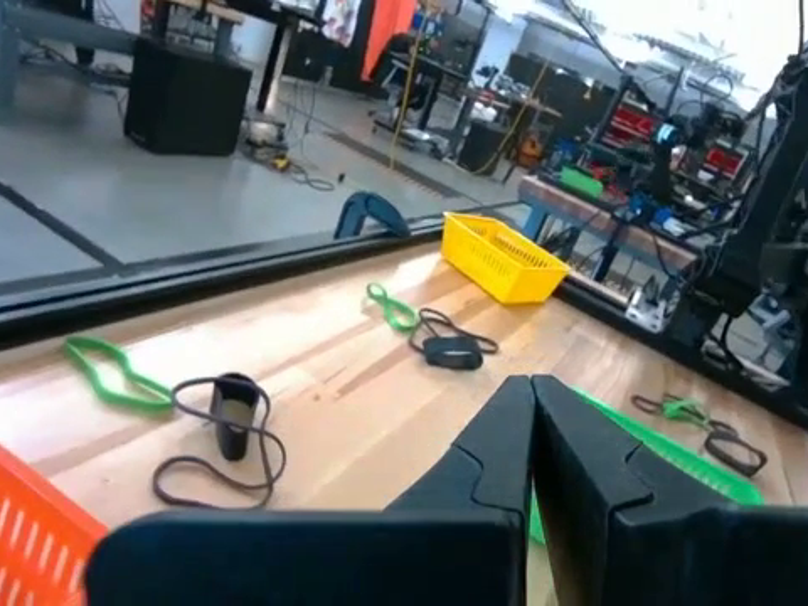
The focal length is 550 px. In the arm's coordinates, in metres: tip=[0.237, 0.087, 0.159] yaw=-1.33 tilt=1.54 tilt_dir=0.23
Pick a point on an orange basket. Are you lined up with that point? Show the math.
Orange basket: pixel (22, 536)
Spot straight below the gripper: below the image
Error right in the image ≈ -0.126 m
Error up in the image ≈ 0.044 m
Image right, in the arm's axes = (cos(yaw), sin(yaw)) = (cos(-1.33), sin(-1.33)) = (0.238, -0.971)
Image up, in the arm's axes = (-sin(yaw), cos(yaw)) = (0.971, 0.238)
Move = error right · image right + error up · image up = -0.126 · (0.238, -0.971) + 0.044 · (0.971, 0.238) = (0.013, 0.133) m
New position = tip + move = (0.237, 0.087) + (0.013, 0.133) = (0.250, 0.220) m
Length of the move = √(0.013² + 0.133²) = 0.134 m
Lined up (within 0.02 m)? 0.134 ≥ 0.02, so no
